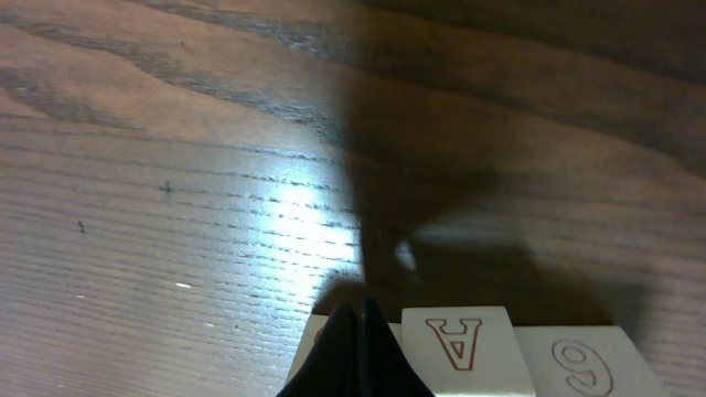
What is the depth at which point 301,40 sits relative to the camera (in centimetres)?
8.4

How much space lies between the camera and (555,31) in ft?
0.25

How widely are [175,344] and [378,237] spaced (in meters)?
0.09

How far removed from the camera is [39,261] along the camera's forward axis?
12.6 centimetres

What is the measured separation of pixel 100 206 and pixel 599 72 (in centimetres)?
14.1

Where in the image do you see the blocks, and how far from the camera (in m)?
(458, 347), 0.092 m

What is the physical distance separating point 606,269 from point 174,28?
0.420 feet

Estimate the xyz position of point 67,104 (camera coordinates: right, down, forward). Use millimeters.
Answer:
(-79, -26, 100)

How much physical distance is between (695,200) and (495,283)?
51 mm

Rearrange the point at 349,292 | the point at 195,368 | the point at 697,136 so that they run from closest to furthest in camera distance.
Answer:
the point at 697,136, the point at 349,292, the point at 195,368

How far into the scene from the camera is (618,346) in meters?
0.10

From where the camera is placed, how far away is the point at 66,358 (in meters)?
0.14

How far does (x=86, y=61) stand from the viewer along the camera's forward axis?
94mm

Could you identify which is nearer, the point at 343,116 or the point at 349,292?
the point at 343,116

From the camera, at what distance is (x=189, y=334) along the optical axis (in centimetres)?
12.9

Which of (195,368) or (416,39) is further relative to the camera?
(195,368)

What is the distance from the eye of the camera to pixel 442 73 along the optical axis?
0.08m

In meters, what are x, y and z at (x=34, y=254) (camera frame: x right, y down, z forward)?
(-0.111, 0.020, 0.125)
